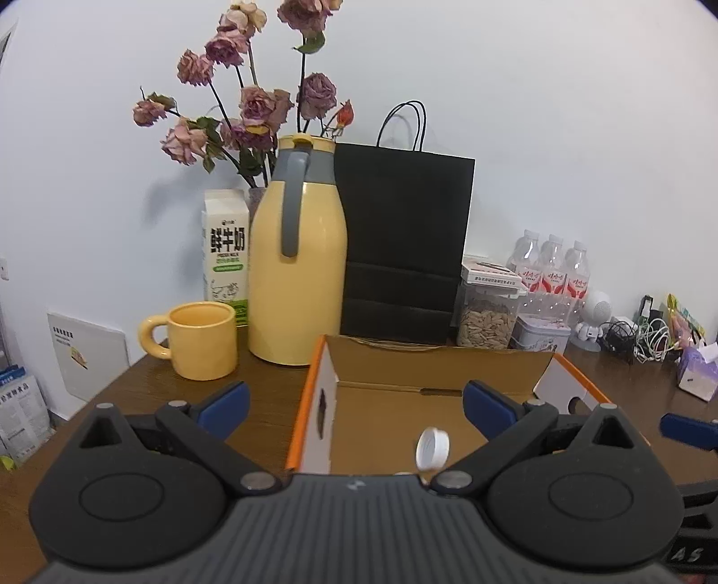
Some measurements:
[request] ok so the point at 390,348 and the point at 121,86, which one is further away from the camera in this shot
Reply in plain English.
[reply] The point at 121,86 is deeper.
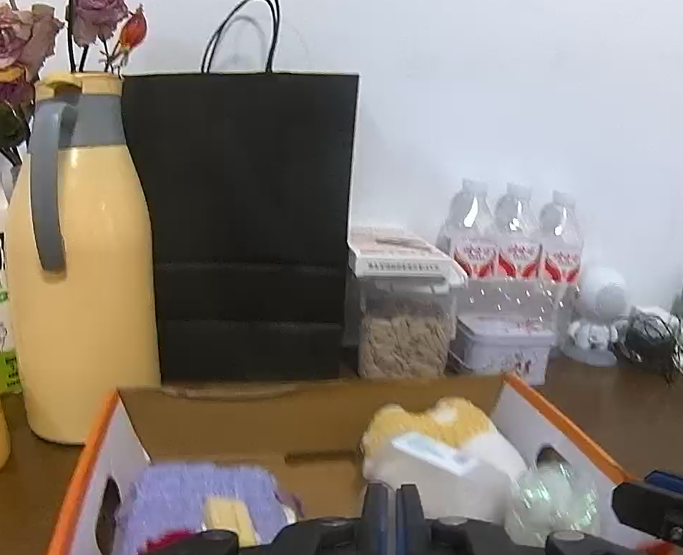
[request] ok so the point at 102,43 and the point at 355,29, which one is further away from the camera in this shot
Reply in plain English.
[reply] The point at 355,29 is deeper.
